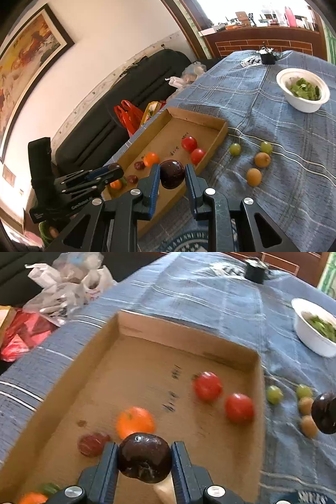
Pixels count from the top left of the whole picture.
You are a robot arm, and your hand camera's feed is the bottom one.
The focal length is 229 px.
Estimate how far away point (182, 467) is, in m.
0.097
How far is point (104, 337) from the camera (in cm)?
29.3
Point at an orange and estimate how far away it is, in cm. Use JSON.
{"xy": [136, 422], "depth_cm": 20.7}
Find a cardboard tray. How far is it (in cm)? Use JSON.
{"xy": [188, 337], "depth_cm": 29.8}
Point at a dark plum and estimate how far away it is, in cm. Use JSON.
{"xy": [144, 457], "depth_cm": 10.9}
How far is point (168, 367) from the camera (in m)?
0.292
